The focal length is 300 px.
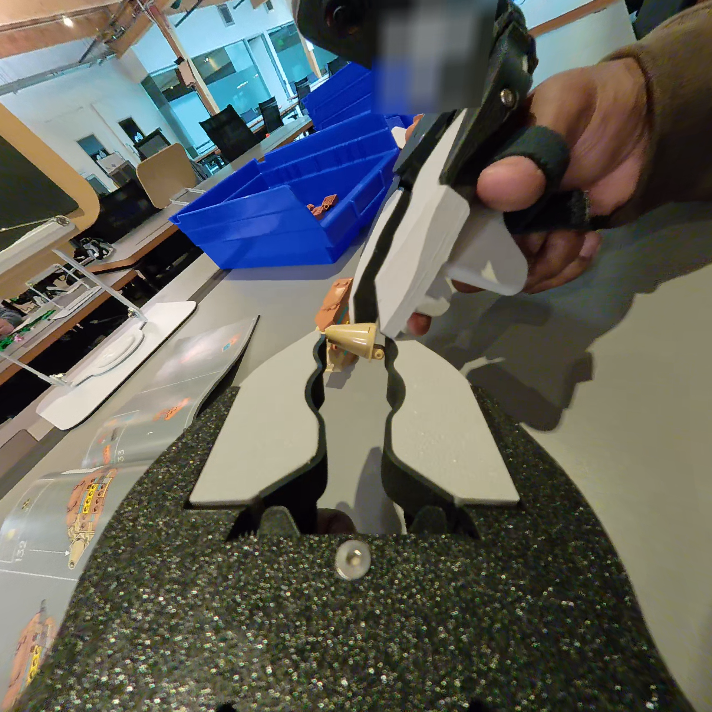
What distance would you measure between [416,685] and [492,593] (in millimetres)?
16

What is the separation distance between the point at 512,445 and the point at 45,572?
11.26 inches

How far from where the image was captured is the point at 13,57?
4649 millimetres

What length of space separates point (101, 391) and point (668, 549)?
0.515 metres

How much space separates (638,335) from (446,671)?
204 millimetres

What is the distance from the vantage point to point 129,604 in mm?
48

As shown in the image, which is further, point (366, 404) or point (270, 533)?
point (366, 404)

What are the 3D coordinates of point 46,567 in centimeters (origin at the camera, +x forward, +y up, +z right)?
(19.1, -13.5, -19.7)

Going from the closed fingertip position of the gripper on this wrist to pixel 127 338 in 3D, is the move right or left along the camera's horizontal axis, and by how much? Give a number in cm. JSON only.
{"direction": "left", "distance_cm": 33.8}

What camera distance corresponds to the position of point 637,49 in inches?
5.67

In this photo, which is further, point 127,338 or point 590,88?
point 127,338

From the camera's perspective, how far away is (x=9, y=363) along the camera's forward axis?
117.9 cm

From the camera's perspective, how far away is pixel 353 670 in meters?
0.039

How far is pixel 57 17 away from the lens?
4.634 metres

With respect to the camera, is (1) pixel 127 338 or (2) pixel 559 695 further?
(1) pixel 127 338

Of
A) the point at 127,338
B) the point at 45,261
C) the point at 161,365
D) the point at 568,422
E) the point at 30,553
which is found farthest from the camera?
the point at 45,261

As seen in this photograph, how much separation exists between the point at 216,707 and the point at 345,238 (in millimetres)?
389

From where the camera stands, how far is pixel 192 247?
6.280ft

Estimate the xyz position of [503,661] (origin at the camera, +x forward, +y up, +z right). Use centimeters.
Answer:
(4.0, -4.1, 2.0)

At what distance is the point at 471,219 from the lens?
4.65 inches

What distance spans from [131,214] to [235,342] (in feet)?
8.146

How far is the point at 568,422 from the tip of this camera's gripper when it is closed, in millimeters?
118

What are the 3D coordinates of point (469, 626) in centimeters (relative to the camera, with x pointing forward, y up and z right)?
(4.3, -3.9, 1.6)

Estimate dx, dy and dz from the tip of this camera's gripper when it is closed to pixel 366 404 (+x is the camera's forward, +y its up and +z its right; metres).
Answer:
(0.066, -0.043, 0.009)

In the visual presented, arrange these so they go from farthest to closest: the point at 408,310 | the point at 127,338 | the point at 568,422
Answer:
the point at 127,338 → the point at 568,422 → the point at 408,310

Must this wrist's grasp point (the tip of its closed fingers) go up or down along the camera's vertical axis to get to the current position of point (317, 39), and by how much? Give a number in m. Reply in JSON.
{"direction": "up", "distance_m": 0.145}

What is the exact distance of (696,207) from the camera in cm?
21.3
